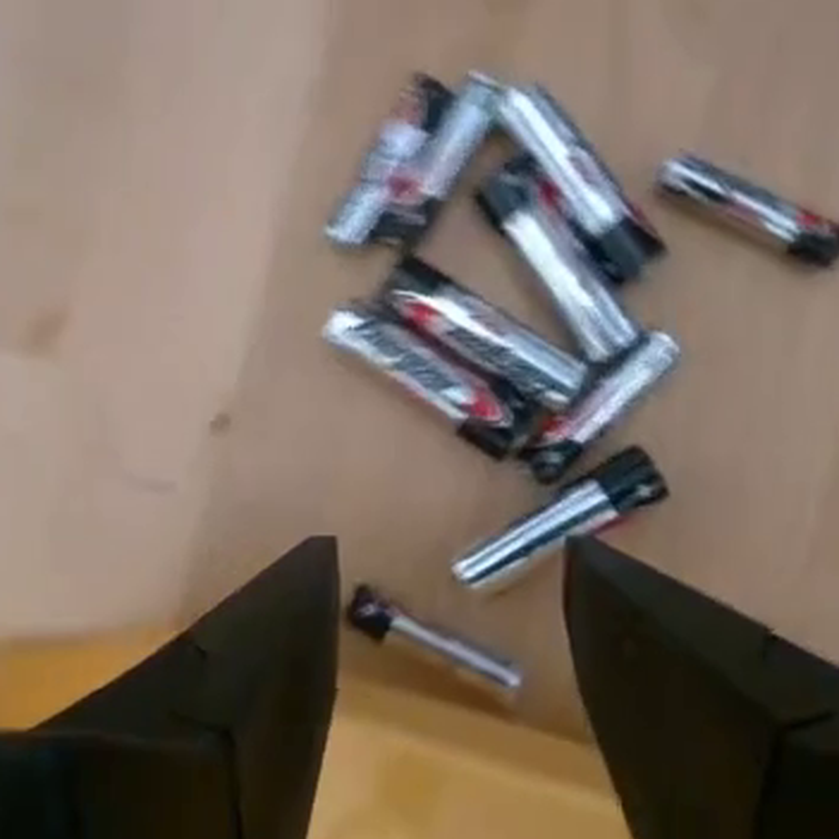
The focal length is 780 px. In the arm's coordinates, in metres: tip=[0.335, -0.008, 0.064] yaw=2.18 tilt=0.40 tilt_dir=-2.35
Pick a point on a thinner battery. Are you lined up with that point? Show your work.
Thinner battery: at (476, 402)
Going straight down, the gripper lands at: (464, 533)
Gap right in the picture ~ 0.003 m
Gap up in the picture ~ 0.029 m
Picture right, in the arm's axes = (cos(yaw), sin(yaw)) = (cos(2.18), sin(2.18)) = (-0.572, 0.820)
Picture up, in the arm's axes = (-sin(yaw), cos(yaw)) = (-0.820, -0.572)
Move = gap right * picture right + gap up * picture up = 0.003 * (-0.572, 0.820) + 0.029 * (-0.820, -0.572) = (-0.025, -0.014) m
Goal = tip + move = (0.335, -0.008) + (-0.025, -0.014) = (0.310, -0.022) m
Distance to move = sqrt((-0.025)**2 + (-0.014)**2) = 0.029 m
Lined up (within 0.02 m)? 0.029 >= 0.02, so no
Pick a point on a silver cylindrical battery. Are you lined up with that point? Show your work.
Silver cylindrical battery: at (620, 486)
Going straight down, the gripper lands at: (464, 533)
Gap right in the picture ~ 0.035 m
Gap up in the picture ~ 0.011 m
Picture right, in the arm's axes = (cos(yaw), sin(yaw)) = (cos(2.18), sin(2.18)) = (-0.572, 0.820)
Picture up, in the arm's axes = (-sin(yaw), cos(yaw)) = (-0.820, -0.572)
Move = gap right * picture right + gap up * picture up = 0.035 * (-0.572, 0.820) + 0.011 * (-0.820, -0.572) = (-0.029, 0.022) m
Goal = tip + move = (0.335, -0.008) + (-0.029, 0.022) = (0.306, 0.014) m
Distance to move = sqrt((-0.029)**2 + 0.022**2) = 0.036 m
Lined up (within 0.02 m)? 0.036 >= 0.02, so no
